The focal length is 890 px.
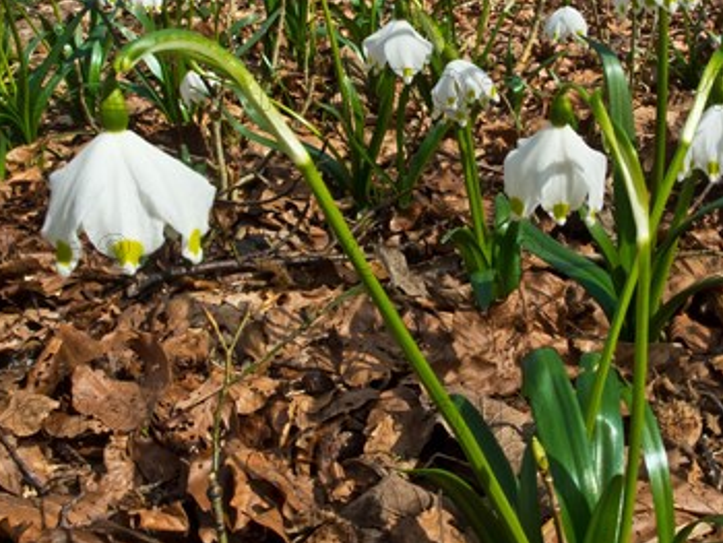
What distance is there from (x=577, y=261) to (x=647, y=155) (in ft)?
3.34

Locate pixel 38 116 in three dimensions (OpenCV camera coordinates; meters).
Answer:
(-1.17, -0.57, 3.37)

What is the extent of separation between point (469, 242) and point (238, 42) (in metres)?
2.23

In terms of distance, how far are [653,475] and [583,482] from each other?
14 centimetres

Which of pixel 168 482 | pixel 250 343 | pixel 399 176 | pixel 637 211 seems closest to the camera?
pixel 637 211

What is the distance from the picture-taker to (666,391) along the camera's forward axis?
1.86m

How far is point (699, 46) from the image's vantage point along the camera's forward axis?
363 centimetres

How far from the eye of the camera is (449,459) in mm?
1717

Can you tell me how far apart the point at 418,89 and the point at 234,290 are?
4.22 feet

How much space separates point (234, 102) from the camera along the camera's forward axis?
3615mm

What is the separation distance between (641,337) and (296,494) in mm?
834

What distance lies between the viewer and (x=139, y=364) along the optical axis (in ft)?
6.94

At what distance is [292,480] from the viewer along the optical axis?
177 cm

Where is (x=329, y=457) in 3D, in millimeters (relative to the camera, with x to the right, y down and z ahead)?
(-60, 368, 1831)

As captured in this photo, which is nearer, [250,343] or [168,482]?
[168,482]

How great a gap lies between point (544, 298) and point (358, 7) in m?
2.13

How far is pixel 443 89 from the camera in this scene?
2056mm

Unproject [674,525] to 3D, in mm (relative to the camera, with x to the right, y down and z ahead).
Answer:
(493, 400, 1396)

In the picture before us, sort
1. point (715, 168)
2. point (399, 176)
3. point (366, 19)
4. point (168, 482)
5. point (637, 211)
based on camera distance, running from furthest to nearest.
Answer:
point (366, 19) > point (399, 176) > point (168, 482) > point (715, 168) > point (637, 211)

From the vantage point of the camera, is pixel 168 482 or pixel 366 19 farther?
pixel 366 19

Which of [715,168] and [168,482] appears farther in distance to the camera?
[168,482]

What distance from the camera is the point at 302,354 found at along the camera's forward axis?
2.13 m

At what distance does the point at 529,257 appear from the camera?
2.39m
